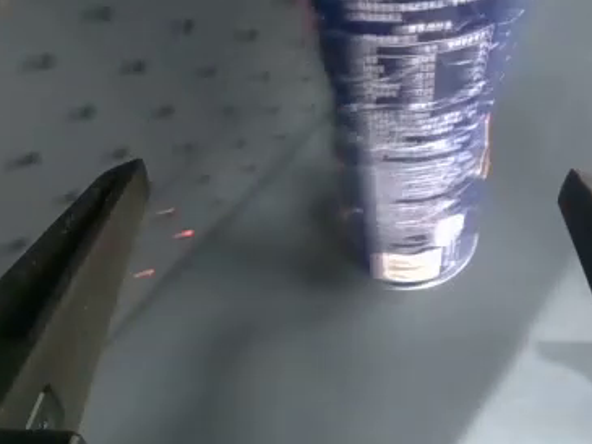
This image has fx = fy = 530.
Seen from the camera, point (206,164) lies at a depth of 0.245 m.
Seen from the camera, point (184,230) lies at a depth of 0.258 m.
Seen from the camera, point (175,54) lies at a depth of 0.196 m.
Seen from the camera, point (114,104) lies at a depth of 0.188 m.
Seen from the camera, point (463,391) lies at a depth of 0.230 m.
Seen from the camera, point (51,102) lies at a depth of 0.169 m.
